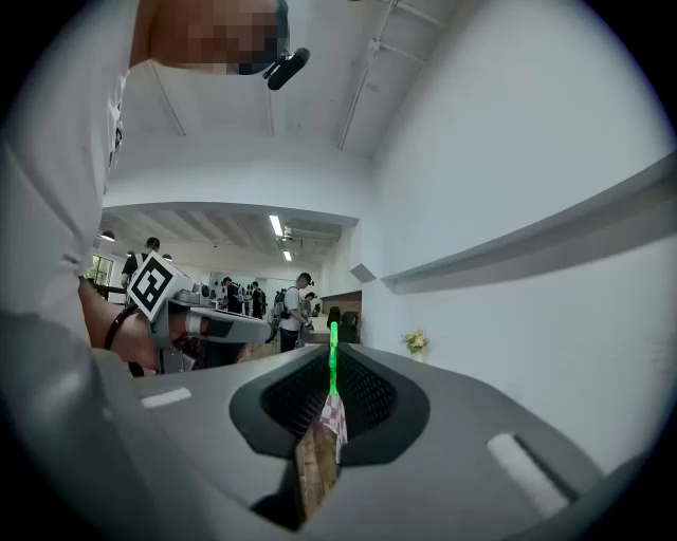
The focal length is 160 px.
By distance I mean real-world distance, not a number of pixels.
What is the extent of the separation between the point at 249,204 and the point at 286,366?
183.2 centimetres

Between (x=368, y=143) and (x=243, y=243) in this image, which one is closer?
(x=368, y=143)

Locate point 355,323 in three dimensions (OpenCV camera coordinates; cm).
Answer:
(19.0, 59.1, 162.6)

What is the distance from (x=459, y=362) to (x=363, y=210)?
1.617 meters

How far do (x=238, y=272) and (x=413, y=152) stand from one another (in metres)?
6.113

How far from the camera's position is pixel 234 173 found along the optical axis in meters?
1.508

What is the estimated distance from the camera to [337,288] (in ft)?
11.604

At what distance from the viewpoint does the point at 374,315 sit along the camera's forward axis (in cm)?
143.5

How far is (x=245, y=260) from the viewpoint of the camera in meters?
5.428

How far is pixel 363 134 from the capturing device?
5.145 ft

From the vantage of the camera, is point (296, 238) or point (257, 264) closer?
point (296, 238)

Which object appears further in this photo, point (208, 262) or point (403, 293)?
point (208, 262)

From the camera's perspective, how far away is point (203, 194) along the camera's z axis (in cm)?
139.7

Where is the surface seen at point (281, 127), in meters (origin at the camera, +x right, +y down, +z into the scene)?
(-0.703, -1.770, 1.559)

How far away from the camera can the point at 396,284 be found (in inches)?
58.39

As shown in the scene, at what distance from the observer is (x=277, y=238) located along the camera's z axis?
14.012 ft

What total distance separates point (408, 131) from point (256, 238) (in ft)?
18.380

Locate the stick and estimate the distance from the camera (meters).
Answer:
(333, 361), 0.103 meters
